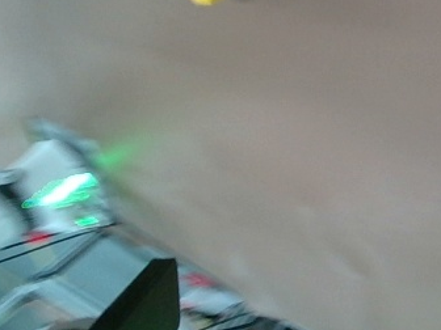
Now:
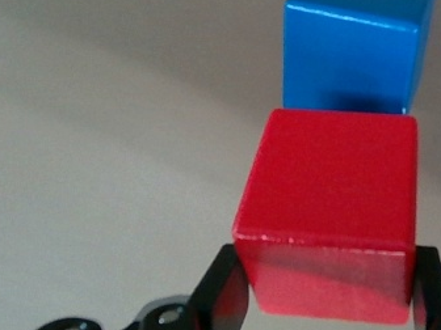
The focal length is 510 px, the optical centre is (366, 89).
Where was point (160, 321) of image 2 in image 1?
on the gripper
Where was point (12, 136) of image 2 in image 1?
[436, 47]
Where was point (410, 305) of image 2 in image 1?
on the gripper
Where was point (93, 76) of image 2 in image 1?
out of view
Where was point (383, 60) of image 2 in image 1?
out of view
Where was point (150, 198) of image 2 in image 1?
out of view
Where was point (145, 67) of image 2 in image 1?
out of view
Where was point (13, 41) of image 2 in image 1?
out of view
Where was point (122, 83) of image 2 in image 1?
out of view
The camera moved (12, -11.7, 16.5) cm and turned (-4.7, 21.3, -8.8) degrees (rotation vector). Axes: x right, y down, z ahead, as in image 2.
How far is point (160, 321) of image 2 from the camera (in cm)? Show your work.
Same point in image 1: it moves with the camera, so can't triangulate
Estimated depth ≈ 11.3 cm
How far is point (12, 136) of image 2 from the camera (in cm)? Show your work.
Same point in image 1: (436, 47)
Lens distortion: too large to triangulate
Estimated depth ≈ 32.4 cm
